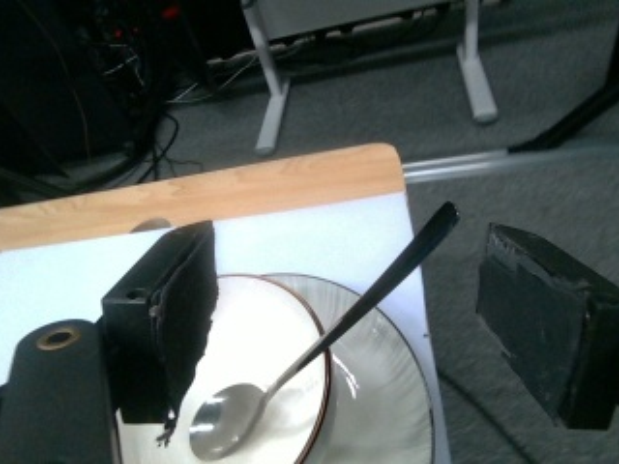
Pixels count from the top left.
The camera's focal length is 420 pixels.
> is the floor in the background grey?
Yes, it's grey.
> Find the distance between the surface at (430, 124) and the camera.
140 centimeters
> What distance is the surface at (10, 406) from the camera at?
5 centimeters
> From this vantage point, how far off is the point at (277, 339)?
22 centimeters
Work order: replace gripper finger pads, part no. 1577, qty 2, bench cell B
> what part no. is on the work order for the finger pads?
Part no. 1577
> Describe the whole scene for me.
Two black gripper fingers frame a white work surface with a wooden edge. A dark-handled metal spoon lies across a white dish with a dark rim, next to a shiny, clear-looking round dish. Behind the surface there's grey carpet, pale metal legs and some loose cables.
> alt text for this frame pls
A gripper's view of a spoon resting across round dishes on a white surface.
